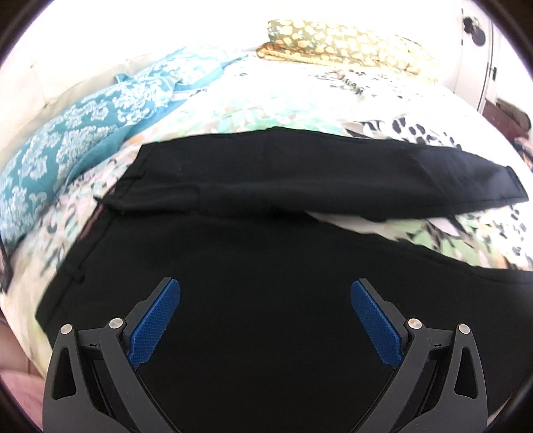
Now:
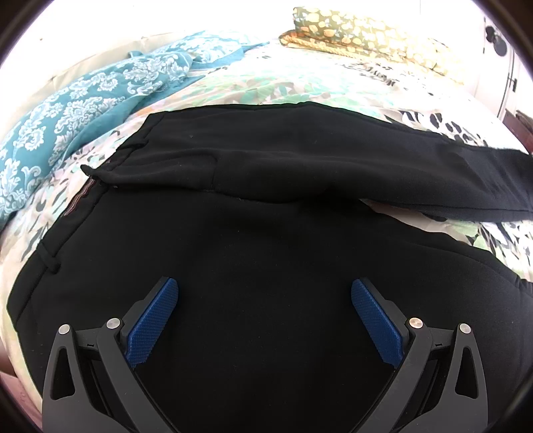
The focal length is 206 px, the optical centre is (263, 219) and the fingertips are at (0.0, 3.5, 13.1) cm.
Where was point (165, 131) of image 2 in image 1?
[157, 162]
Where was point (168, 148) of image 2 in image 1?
[162, 179]
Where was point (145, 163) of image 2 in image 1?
[145, 193]
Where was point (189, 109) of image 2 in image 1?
[175, 139]
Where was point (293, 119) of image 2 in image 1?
[262, 144]
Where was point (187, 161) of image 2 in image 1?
[177, 191]
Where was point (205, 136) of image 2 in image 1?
[190, 167]
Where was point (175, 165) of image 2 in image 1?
[169, 194]
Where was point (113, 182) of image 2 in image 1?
[121, 209]
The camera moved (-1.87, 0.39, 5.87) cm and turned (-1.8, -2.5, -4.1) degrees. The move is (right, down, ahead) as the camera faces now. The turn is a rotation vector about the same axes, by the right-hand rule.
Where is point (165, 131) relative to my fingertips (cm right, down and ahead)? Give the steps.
Same point in image 1: (157, 162)
Lens distortion: too large to triangulate
Estimated depth ≈ 21.3 cm
Right of the camera ≈ -12.0 cm
Down from the camera ≈ -10.8 cm
From the fingertips = (right, down, depth) − fingertips = (-12.0, -10.8, 21.3) − (0.0, 3.5, 13.1) = (-12.0, -14.3, 8.2) cm
Is that point where the fingertips would close? no
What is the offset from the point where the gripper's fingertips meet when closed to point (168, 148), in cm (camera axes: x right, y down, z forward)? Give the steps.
Same point in image 1: (162, 179)
Lens distortion: too large to triangulate
Estimated depth ≈ 18.1 cm
Right of the camera ≈ -9.5 cm
Down from the camera ≈ -7.1 cm
From the fingertips = (right, down, depth) − fingertips = (-9.5, -7.1, 18.1) − (0.0, 3.5, 13.1) = (-9.5, -10.6, 5.0) cm
Is that point where the fingertips would close? no
